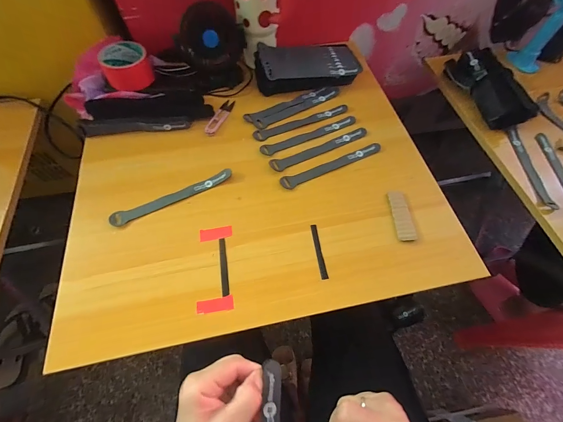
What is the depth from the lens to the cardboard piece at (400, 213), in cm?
40.9
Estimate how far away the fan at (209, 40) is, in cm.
50.2
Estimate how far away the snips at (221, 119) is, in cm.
50.7
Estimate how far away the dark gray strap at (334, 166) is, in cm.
46.1
